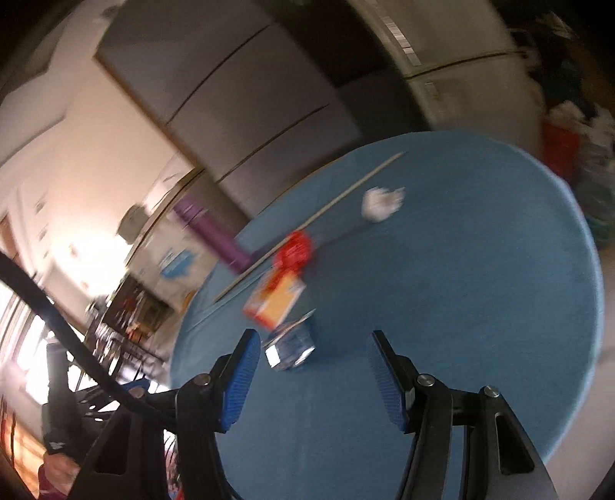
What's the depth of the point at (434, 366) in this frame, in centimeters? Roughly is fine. approximately 18 centimeters
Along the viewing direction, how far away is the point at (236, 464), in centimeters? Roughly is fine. approximately 22 centimeters
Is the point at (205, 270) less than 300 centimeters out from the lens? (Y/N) Y
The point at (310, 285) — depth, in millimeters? approximately 364 millimeters
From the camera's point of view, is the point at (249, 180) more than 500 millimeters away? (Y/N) Y
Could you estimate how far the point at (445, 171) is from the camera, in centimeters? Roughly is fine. approximately 33 centimeters
